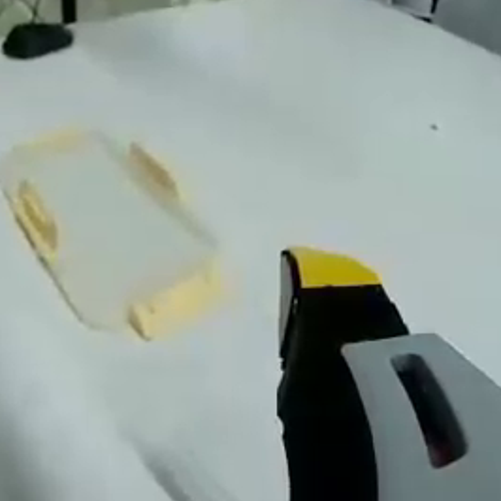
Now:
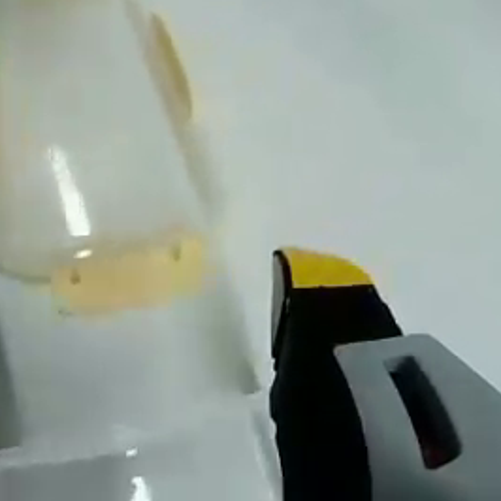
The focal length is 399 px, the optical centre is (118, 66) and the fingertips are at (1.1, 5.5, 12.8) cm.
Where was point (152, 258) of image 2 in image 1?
[192, 285]
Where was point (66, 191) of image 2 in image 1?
[116, 263]
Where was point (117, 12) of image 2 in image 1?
[97, 149]
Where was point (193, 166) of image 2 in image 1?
[192, 229]
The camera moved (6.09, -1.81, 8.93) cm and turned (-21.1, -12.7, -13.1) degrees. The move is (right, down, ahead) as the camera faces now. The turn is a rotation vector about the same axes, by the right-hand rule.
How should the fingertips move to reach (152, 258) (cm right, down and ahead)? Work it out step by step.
Match in image 1: (192, 285)
Lens distortion: too large to triangulate
Depth ≈ 16.0 cm
Right of the camera ≈ 1.5 cm
Down from the camera ≈ 8.4 cm
From the fingertips = (right, down, depth) - fingertips = (1.5, 8.4, 16.0) - (1.1, 5.5, 12.8) = (0.4, 2.9, 3.2) cm
Between the fingers? no
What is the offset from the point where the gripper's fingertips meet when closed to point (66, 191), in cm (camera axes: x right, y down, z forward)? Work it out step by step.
Match in image 1: (116, 263)
Lens distortion: large, but it has little effect on this depth
With the camera's turn undone = (116, 263) rotated by (21.1, 12.7, 13.1) degrees = (176, 109)
Shift in x = 176 - 66 = 110 px
Pixels from centre = 176 - 118 = 58 px
Depth = (focal length · move right - pixels from centre · move ahead) / shift = (399 · 6.09 - 58 · 8.93) / 110 = (2429.91 - 517.94) / 110 = 1911.97 / 110 = 17.4 cm
Right of the camera ≈ -2.3 cm
Down from the camera ≈ 5.7 cm
From the fingertips = (right, down, depth) - fingertips = (-2.3, 5.7, 17.4) - (1.1, 5.5, 12.8) = (-3.4, 0.2, 4.6) cm
Between the fingers? no
